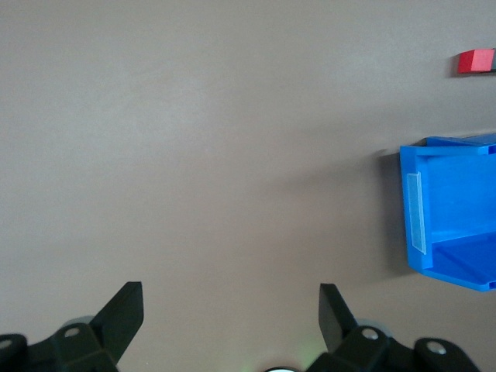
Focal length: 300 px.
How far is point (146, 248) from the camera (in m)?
0.609
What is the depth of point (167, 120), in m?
0.556
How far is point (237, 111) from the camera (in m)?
0.554
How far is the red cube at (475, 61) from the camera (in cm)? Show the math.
Actual size ~ 3.8 cm
Edge pixels: (475, 50), (476, 72)
Apparent size = sqrt((476 - 475)**2 + (72 - 50)**2) = 22 px
Depth = focal length * actual size / apparent size = 300 * 3.8 / 22 = 51.8 cm
